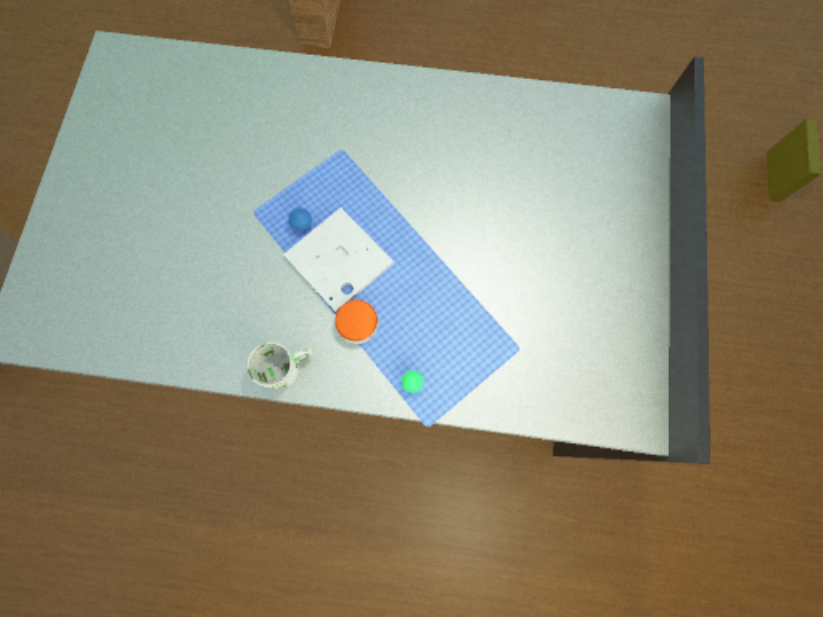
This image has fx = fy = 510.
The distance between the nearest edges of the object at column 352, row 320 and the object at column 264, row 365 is 0.06 meters.
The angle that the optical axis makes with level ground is 75 degrees.
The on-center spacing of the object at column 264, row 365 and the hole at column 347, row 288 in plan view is 0.21 meters.
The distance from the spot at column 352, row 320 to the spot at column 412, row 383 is 0.17 meters.
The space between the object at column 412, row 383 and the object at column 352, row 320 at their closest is 0.10 meters.
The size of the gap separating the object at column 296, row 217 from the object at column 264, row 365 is 0.25 meters.
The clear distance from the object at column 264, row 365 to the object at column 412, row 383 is 0.18 meters.
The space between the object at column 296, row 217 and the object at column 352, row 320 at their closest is 0.19 meters.
